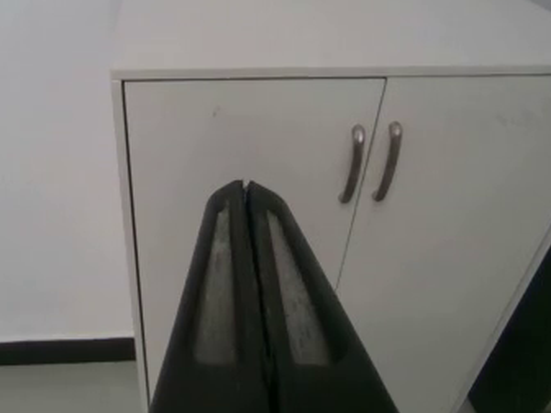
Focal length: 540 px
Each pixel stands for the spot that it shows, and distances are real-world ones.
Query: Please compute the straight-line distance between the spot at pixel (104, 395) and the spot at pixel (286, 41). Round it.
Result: 85 centimetres
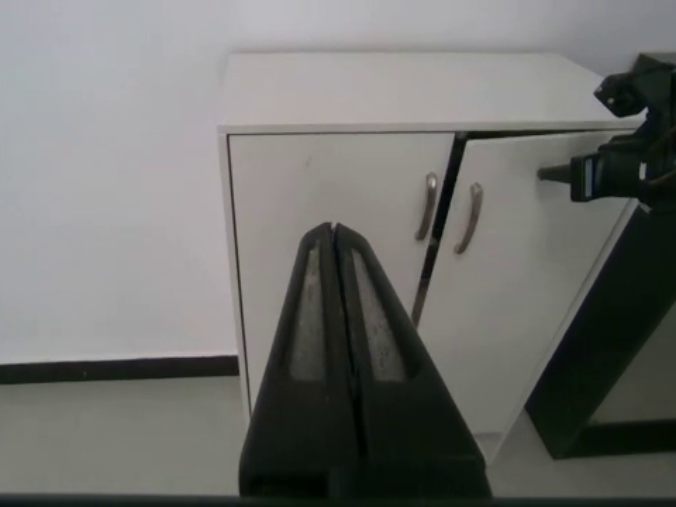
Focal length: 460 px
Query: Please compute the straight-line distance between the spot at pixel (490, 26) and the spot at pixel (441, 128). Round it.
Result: 35 centimetres
